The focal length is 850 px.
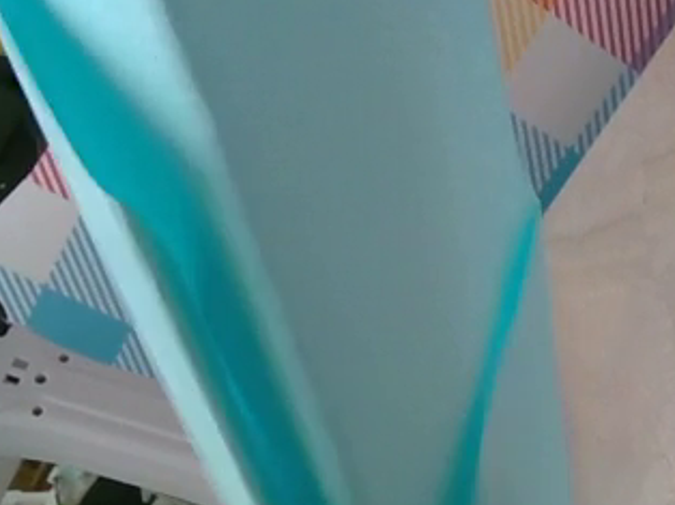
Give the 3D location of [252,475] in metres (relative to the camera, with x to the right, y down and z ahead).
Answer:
(-0.007, 0.018, 0.070)

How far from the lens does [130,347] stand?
2.484 ft

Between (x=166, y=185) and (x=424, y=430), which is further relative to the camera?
(x=424, y=430)

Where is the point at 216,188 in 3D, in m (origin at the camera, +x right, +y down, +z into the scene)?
(-0.009, -0.005, 0.065)

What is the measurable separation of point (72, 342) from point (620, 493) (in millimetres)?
488

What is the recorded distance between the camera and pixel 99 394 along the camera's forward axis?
0.444 m

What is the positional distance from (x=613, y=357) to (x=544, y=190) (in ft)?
0.903

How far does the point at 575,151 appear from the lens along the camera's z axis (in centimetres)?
76.0

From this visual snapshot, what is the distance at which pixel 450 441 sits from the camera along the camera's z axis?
0.090 m

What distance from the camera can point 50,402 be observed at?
43.3 cm

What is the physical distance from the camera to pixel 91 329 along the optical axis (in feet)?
2.456

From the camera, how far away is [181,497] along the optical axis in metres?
0.457

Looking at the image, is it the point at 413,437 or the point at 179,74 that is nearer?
the point at 179,74

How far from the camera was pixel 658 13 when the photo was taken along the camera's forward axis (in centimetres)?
71.7

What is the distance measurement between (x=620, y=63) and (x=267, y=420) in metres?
0.733

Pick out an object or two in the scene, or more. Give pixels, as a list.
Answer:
- sheet (293,134)
